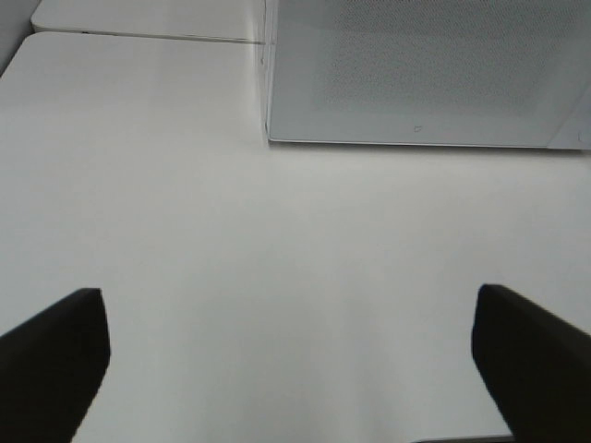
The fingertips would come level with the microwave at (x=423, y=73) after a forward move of 37.5 centimeters.
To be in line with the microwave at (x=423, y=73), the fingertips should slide 13.6 centimeters to the right.
